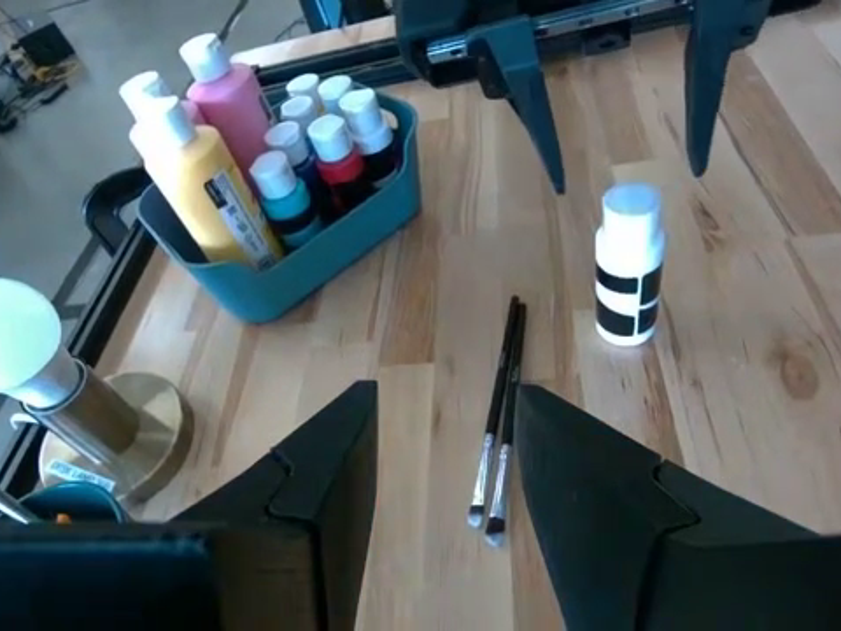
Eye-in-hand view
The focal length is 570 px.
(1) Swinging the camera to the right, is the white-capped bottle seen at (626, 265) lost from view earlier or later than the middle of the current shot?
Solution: Later.
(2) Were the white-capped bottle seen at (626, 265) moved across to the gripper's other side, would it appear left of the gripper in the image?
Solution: Yes.
